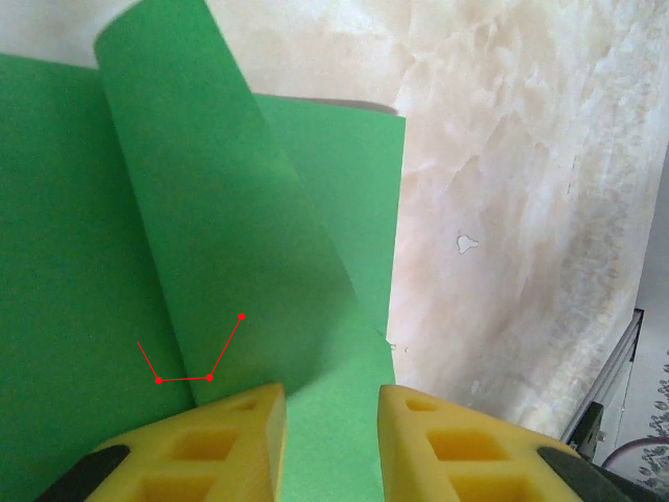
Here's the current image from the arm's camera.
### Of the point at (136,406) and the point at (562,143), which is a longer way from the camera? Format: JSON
{"estimate": "point at (562,143)"}

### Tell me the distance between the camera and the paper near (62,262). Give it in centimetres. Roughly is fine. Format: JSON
{"estimate_cm": 6}

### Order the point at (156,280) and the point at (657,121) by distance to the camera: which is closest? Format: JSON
{"estimate": "point at (156,280)"}

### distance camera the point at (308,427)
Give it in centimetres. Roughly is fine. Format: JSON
{"estimate_cm": 10}

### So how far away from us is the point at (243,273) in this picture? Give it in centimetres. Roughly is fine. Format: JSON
{"estimate_cm": 8}

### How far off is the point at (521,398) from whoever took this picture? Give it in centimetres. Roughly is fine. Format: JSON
{"estimate_cm": 24}

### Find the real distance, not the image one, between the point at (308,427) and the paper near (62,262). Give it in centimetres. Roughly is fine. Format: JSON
{"estimate_cm": 7}

